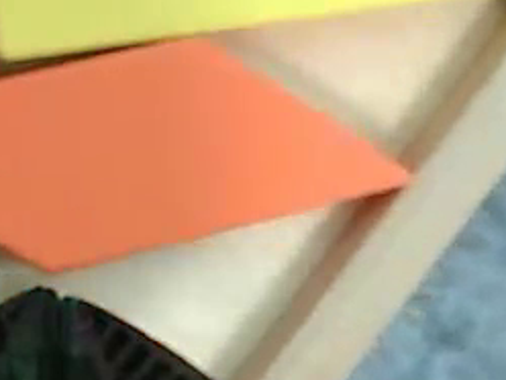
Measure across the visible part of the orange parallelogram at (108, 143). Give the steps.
True size ≈ 2.5 cm
Edge pixels: (88, 58), (134, 251)
Size in pixels = √((134 - 88)² + (251 - 58)²) = 198 px
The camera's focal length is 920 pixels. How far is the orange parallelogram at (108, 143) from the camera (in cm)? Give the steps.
Depth = focal length × true size / size in pixels = 920 × 2.5 / 198 = 11.6 cm
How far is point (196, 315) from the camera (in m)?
0.125
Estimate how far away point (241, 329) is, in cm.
12.5
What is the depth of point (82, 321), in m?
0.113
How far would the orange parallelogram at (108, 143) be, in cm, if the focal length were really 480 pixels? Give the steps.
Depth = focal length × true size / size in pixels = 480 × 2.5 / 198 = 6.1 cm
